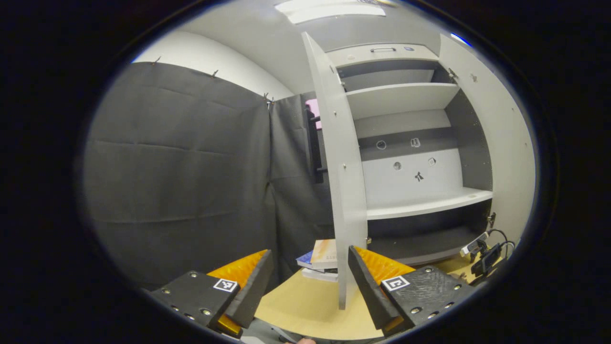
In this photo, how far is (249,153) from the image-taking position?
3.664 feet

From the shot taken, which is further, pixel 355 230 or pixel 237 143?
pixel 237 143

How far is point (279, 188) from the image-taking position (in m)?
1.22

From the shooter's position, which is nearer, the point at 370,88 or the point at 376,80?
the point at 370,88

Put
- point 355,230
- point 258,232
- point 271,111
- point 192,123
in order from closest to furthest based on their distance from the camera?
point 355,230, point 192,123, point 258,232, point 271,111

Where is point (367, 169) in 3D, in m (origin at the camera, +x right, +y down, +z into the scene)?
(0.299, -0.022, 0.693)

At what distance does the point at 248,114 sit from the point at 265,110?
273 mm

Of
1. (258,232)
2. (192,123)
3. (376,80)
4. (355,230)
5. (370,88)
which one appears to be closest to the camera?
(355,230)

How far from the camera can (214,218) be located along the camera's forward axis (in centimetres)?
76.7

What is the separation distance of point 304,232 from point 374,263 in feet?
3.65

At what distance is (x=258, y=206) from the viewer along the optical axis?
3.494 feet

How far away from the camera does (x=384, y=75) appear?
0.51 meters

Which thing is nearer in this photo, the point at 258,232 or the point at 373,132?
the point at 373,132

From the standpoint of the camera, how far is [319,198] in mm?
1134

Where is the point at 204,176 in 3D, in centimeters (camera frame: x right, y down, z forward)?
(-61.0, 1.5, 77.1)

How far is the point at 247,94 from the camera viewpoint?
3.947 ft

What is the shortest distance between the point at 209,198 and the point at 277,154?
2.305 feet

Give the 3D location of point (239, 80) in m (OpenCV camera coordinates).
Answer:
(-0.869, -1.380, 1.511)

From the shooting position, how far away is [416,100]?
455mm

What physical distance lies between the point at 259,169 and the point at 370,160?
32.71 inches

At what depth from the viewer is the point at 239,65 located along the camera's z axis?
152.2cm

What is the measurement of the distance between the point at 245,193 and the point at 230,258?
53.2 cm

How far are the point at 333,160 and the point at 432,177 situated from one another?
632 millimetres
